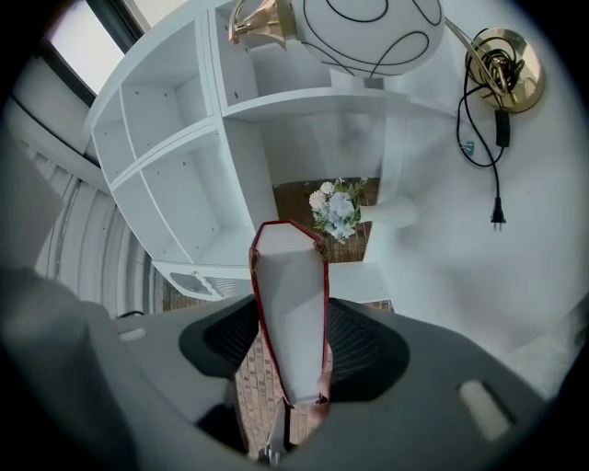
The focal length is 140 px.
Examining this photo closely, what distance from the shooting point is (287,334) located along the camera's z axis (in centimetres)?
8.9

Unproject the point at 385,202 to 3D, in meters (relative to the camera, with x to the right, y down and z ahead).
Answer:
(0.295, -0.094, 0.405)

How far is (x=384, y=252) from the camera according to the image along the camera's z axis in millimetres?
631

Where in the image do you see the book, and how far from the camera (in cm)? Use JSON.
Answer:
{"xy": [290, 308], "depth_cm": 8.7}

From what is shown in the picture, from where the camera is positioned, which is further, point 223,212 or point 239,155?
point 223,212

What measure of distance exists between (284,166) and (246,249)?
688 mm

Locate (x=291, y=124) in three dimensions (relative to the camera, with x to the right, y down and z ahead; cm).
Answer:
(-2.1, -58.6, 65.3)

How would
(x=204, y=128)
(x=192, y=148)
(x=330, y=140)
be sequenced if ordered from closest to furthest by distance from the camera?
1. (x=204, y=128)
2. (x=192, y=148)
3. (x=330, y=140)

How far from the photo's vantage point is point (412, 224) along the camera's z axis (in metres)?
0.40

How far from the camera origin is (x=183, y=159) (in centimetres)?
42.4

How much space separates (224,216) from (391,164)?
0.76m

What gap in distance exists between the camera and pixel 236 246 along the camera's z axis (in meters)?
0.54

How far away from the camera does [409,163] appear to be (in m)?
0.37

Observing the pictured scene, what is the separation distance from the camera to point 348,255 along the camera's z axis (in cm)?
86.6

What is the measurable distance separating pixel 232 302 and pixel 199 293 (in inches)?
31.52

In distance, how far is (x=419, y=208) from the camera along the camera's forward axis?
0.36 metres

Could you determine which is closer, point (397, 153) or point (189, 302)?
point (397, 153)

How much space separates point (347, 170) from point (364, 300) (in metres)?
0.87
